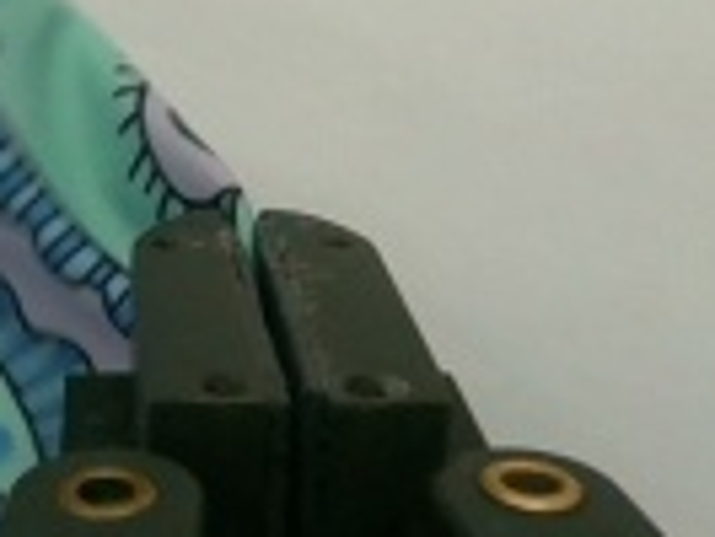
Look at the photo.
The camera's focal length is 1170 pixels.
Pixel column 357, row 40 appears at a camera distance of 22.3 cm.
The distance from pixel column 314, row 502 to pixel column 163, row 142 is 7.2 cm.
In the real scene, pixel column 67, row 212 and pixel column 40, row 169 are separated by 0.6 cm, point to point.
